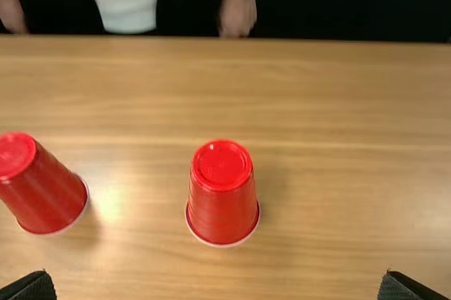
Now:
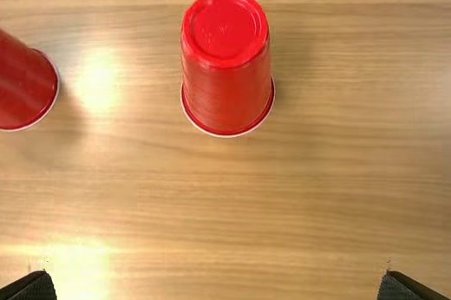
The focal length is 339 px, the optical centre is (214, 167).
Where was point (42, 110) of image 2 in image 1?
[71, 220]
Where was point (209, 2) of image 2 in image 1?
[211, 146]
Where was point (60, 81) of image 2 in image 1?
[89, 198]
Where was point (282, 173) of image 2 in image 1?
[267, 278]
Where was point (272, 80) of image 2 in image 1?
[258, 202]
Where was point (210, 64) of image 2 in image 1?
[210, 188]
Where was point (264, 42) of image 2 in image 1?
[250, 174]
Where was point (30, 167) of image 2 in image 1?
[53, 267]
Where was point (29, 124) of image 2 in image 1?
[59, 230]
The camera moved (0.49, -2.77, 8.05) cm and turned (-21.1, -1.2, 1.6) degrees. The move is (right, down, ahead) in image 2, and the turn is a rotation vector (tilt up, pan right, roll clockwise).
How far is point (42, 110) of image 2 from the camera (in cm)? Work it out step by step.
In image 1: (71, 220)
Lens distortion: small
Corrected for the turn = (71, 220) rotated by (21.1, 1.2, -1.6) degrees = (78, 98)
Parallax in x = 78 - 42 = 36 px
Pixels from centre = 78 - 214 = -136 px
Depth = (focal length × move right - pixels from centre × move ahead) / parallax = (339 × 0.49 - (-136) × 8.05) / 36 = (166.11 - (-1094.8)) / 36 = 1260.91 / 36 = 35.0 cm
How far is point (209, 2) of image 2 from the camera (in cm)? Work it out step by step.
In image 1: (211, 146)
Lens distortion: small
Corrected for the turn = (211, 146) rotated by (21.1, 1.2, -1.6) degrees = (216, 11)
Parallax in y = 11 - 2 = 9 px, too small to triangulate
Depth ≈ 24.2 cm
